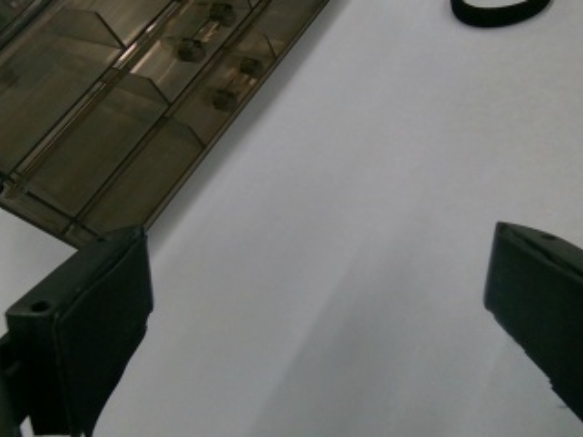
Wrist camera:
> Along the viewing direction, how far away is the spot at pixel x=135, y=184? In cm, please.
19.8 cm
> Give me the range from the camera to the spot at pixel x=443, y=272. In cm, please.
15.3 cm
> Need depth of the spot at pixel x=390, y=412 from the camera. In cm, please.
13.6 cm
